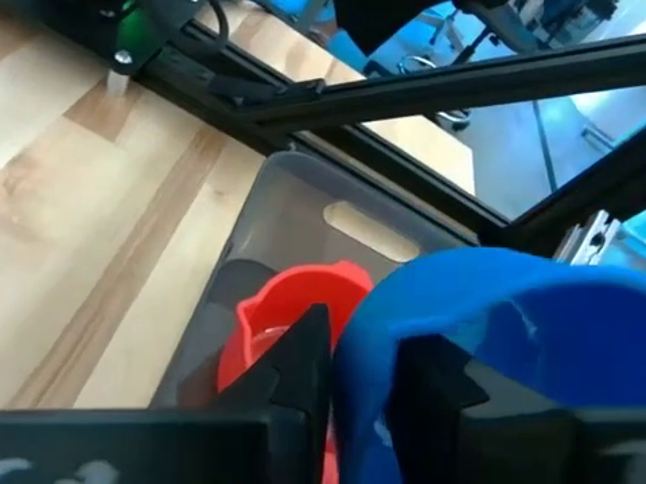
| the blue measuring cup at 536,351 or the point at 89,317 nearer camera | The blue measuring cup at 536,351 |
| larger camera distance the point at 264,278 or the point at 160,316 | The point at 264,278 |
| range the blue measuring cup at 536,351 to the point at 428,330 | 2.2 inches |
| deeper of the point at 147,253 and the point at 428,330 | The point at 147,253 |
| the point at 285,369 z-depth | 2.7 inches |
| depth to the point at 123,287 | 8.3 inches |
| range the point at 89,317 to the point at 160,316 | 1.3 inches |
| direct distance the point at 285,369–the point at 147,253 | 7.1 inches |
